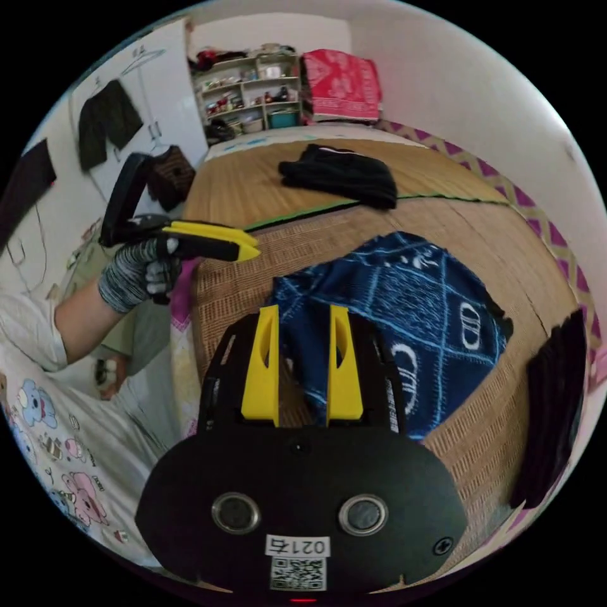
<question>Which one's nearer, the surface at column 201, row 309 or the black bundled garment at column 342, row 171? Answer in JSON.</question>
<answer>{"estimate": "surface at column 201, row 309"}</answer>
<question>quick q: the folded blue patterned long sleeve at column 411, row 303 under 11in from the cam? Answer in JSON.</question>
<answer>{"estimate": true}</answer>
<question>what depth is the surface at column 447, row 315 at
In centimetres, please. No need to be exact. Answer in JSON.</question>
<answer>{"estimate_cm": 22}</answer>
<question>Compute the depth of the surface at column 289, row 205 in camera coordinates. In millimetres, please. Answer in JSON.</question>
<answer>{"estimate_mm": 375}</answer>
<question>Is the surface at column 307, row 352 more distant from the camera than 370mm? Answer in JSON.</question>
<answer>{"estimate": false}</answer>
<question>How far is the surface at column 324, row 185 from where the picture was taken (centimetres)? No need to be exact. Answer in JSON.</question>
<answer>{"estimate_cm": 38}</answer>
